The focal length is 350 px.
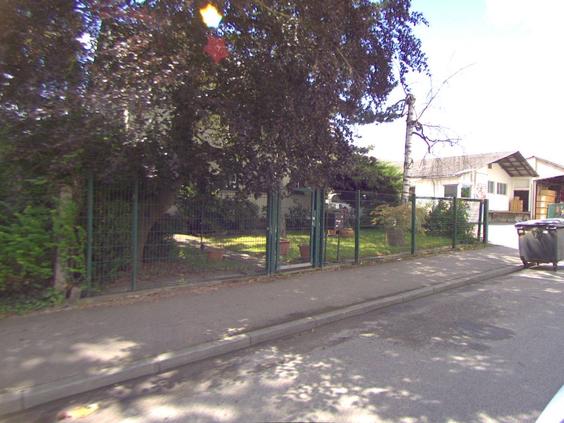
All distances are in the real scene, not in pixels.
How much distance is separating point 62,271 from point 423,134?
40.7ft

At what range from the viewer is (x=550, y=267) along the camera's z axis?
8.96m

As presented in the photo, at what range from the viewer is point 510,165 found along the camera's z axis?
3590cm

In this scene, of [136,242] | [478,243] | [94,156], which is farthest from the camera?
[478,243]

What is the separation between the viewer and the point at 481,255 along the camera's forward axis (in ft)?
33.1

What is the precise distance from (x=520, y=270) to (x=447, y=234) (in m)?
4.93

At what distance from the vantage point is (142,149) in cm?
565

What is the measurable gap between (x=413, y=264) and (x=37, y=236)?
290 inches

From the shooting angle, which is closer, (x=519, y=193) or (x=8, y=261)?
(x=8, y=261)

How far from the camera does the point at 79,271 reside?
5265mm

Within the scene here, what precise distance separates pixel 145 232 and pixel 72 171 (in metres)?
1.74

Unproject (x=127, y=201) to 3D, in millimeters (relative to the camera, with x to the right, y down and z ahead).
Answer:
(-2834, -170, 6564)

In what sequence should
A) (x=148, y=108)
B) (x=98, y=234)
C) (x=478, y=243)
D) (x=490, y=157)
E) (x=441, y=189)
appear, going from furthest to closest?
(x=490, y=157) > (x=441, y=189) > (x=478, y=243) > (x=98, y=234) > (x=148, y=108)

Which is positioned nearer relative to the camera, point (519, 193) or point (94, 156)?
point (94, 156)

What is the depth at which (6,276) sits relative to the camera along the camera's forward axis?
14.6 ft

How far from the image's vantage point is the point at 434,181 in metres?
28.3

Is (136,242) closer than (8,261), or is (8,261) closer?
(8,261)

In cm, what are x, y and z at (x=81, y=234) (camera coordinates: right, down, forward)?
(-295, 32, 531)

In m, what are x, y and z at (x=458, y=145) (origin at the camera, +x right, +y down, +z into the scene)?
(6.75, -2.43, 13.04)

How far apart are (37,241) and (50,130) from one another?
142 centimetres

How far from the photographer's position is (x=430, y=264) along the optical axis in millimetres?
8365

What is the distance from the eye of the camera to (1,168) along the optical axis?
5562 mm

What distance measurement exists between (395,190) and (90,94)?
1440 cm
